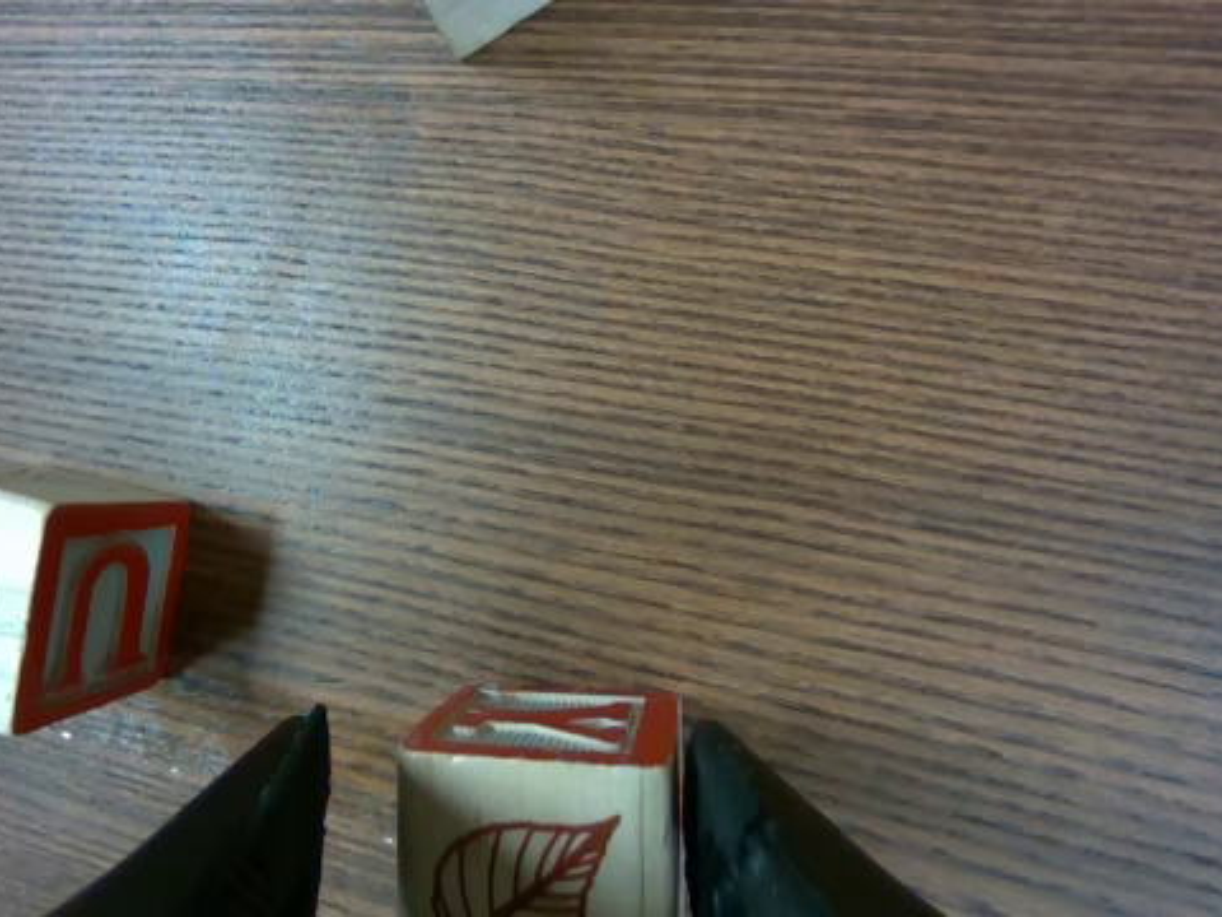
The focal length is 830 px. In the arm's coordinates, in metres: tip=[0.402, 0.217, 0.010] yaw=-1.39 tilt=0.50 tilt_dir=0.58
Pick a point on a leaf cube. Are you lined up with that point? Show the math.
Leaf cube: at (540, 803)
Where the gripper would land: (504, 759)
Offset right in the picture ≈ 0.007 m
Offset up in the picture ≈ 0.001 m
Picture right, in the arm's axes = (cos(yaw), sin(yaw)) = (cos(-1.39), sin(-1.39)) = (0.180, -0.984)
Picture up, in the arm's axes = (-sin(yaw), cos(yaw)) = (0.984, 0.180)
Move = offset right * picture right + offset up * picture up = 0.007 * (0.180, -0.984) + 0.001 * (0.984, 0.180) = (0.002, -0.007) m
Target = tip + move = (0.402, 0.217) + (0.002, -0.007) = (0.404, 0.210) m
Length of the move = sqrt(0.002^2 + (-0.007)^2) = 0.007 m
Lined up (within 0.02 m)? 0.007 < 0.02, so yes
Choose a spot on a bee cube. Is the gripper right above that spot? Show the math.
Bee cube: at (14, 632)
Where the gripper would land: (504, 759)
Offset right in the picture ≈ -0.060 m
Offset up in the picture ≈ 0.013 m
Picture right, in the arm's axes = (cos(yaw), sin(yaw)) = (cos(-1.39), sin(-1.39)) = (0.180, -0.984)
Picture up, in the arm's axes = (-sin(yaw), cos(yaw)) = (0.984, 0.180)
Move = offset right * picture right + offset up * picture up = -0.060 * (0.180, -0.984) + 0.013 * (0.984, 0.180) = (0.002, 0.061) m
Target = tip + move = (0.402, 0.217) + (0.002, 0.061) = (0.404, 0.278) m
Length of the move = sqrt(0.002^2 + 0.061^2) = 0.061 m
Lined up (within 0.02 m)? 0.061 >= 0.02, so no
